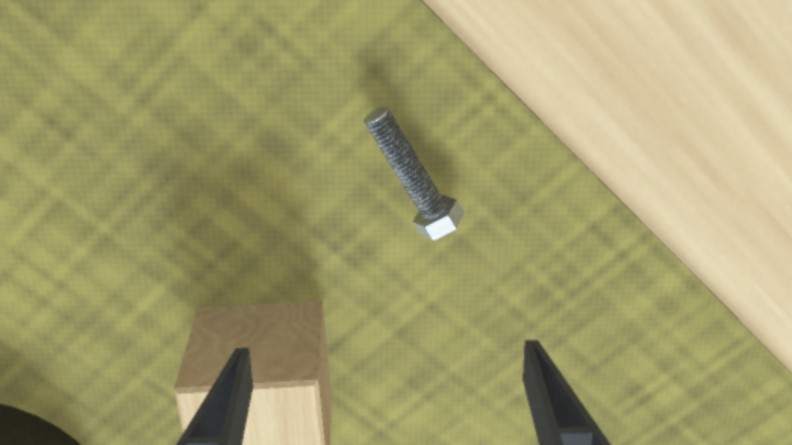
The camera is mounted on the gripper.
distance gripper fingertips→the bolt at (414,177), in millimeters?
64

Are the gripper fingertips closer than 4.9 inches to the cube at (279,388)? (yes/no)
Yes

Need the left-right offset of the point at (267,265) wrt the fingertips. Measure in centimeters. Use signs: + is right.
-3.5

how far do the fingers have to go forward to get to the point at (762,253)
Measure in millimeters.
76

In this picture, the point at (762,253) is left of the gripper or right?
right

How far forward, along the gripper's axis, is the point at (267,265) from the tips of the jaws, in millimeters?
71

